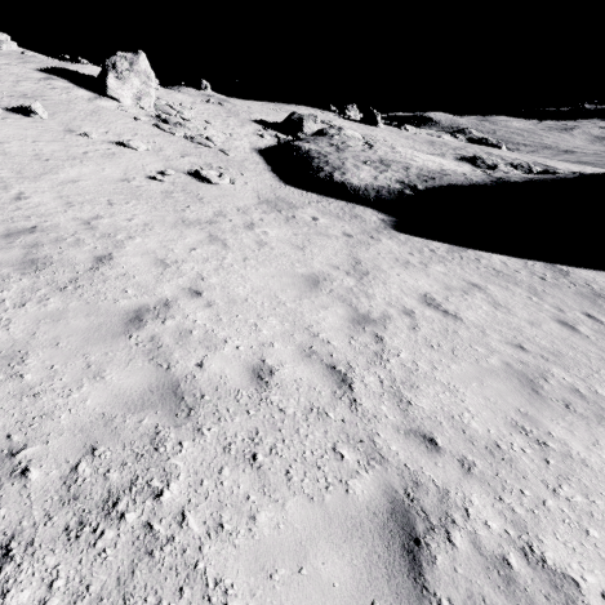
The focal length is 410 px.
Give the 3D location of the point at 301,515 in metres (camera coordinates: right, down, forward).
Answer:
(-0.02, 1.69, 3.52)

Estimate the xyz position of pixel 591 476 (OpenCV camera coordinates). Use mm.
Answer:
(3076, 1828, 4863)

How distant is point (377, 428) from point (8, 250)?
264 inches

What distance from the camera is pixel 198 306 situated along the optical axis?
255 inches

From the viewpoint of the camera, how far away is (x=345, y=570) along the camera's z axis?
3.19m

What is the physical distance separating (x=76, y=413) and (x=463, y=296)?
29.2ft

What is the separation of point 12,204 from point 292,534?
31.2 feet

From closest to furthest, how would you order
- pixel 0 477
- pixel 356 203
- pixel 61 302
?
pixel 0 477 → pixel 61 302 → pixel 356 203

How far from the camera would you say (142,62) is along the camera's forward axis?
2373 centimetres

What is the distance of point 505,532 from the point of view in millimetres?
3876

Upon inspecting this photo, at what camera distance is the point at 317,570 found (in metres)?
3.14

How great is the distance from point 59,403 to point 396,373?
13.7 feet

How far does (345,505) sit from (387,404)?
5.72ft

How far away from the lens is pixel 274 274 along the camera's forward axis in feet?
28.3

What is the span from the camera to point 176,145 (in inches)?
770

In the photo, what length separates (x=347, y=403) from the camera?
16.7ft

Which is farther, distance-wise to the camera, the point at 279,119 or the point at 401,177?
the point at 279,119

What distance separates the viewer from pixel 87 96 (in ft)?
70.8

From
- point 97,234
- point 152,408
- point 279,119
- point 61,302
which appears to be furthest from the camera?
point 279,119

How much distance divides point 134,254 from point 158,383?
13.4ft

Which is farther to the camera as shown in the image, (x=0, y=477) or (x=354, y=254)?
(x=354, y=254)

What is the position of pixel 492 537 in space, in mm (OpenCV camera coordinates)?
(1568, 1933, 3792)

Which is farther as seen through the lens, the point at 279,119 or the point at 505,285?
the point at 279,119
